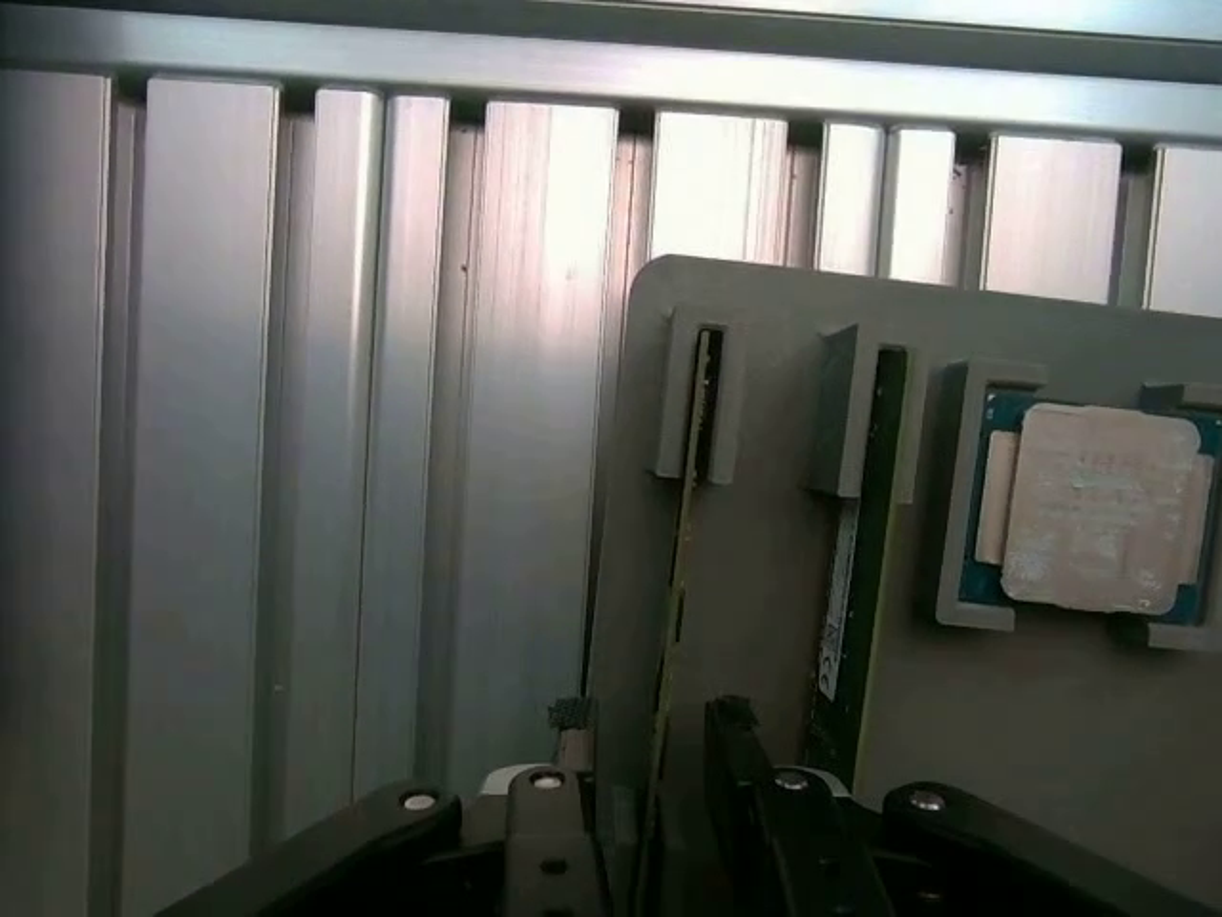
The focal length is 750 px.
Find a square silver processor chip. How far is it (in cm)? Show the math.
Position in the image: (1106, 505)
Opposite edges: (1093, 610), (1119, 409)
Span in the image = sqrt((1119 - 1093)^2 + (610 - 409)^2) = 203 px
True span ≈ 4.3 cm
Depth = focal length * true span / span in the image = 750 * 4.3 / 203 = 15.9 cm
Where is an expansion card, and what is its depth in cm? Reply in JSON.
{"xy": [860, 554], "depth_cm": 15.5}
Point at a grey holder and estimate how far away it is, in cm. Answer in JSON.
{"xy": [764, 518], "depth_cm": 17.2}
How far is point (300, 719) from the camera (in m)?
0.181
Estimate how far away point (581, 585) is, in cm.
17.8
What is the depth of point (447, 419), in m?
0.180
